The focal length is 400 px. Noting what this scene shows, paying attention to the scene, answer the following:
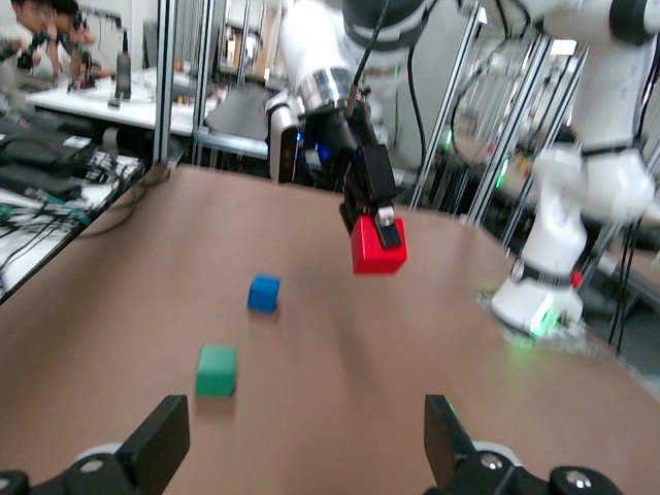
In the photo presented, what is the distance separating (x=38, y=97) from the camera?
184.2cm

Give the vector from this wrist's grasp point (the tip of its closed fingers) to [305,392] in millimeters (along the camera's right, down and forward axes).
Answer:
(-30, 145, 426)

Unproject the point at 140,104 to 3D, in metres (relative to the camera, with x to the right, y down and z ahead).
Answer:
(-1.020, -0.781, 2.103)

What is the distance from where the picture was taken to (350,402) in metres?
0.591

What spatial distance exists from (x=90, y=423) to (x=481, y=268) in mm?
1017

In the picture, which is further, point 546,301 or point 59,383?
point 546,301

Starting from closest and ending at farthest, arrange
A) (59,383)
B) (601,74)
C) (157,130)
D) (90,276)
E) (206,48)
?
(59,383) → (601,74) → (90,276) → (157,130) → (206,48)

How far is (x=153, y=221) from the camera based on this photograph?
961 mm

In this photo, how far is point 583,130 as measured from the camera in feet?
2.361

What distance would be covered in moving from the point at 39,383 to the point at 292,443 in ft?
1.078

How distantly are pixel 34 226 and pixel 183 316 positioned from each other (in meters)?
0.419

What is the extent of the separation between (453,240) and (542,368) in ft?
2.005

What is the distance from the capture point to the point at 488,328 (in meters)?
0.874

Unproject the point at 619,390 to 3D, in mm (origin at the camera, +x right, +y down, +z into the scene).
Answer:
(559, 271, 774)

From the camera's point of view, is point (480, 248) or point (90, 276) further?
point (480, 248)

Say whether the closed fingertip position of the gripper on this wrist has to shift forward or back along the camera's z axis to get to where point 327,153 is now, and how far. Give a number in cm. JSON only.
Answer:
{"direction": "forward", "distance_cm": 34.2}

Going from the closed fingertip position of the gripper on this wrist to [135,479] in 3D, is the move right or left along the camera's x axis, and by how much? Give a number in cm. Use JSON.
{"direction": "left", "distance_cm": 4.5}

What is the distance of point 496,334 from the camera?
0.855 m

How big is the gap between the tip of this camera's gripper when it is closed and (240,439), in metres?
0.388

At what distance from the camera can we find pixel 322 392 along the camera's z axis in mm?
598

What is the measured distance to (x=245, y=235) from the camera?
3.305 ft

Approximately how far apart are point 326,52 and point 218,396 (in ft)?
1.597

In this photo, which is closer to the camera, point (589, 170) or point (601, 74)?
point (601, 74)

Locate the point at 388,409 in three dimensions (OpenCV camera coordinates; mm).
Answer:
(82, 236, 596)

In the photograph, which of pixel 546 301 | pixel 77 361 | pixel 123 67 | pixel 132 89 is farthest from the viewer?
pixel 132 89

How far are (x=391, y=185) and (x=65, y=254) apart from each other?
65.2 centimetres

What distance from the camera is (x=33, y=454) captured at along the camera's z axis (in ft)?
1.392
